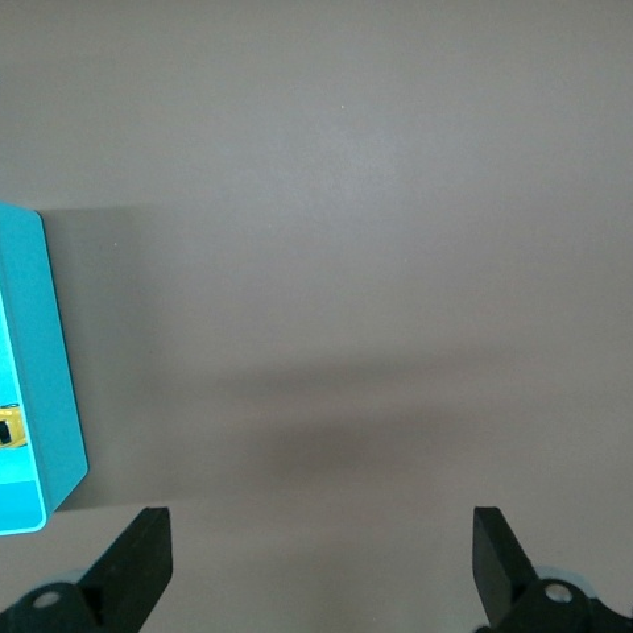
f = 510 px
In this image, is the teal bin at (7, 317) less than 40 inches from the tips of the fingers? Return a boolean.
true
